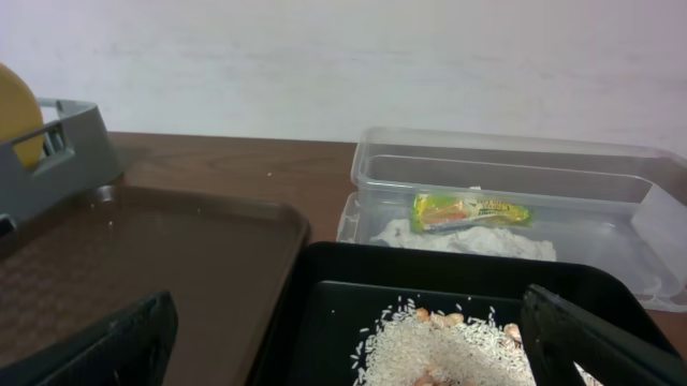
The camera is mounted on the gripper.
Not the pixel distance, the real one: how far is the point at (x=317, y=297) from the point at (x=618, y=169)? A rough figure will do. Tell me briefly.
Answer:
Looks like 392 millimetres.
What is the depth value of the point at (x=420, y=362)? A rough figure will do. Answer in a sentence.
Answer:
The camera is 255 millimetres from the point at (x=420, y=362).
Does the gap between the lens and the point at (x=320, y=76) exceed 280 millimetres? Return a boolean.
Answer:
true
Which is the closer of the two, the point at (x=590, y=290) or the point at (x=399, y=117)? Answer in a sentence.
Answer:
I'd say the point at (x=590, y=290).
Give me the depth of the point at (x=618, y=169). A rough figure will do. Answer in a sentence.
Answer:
I'd estimate 417 millimetres.
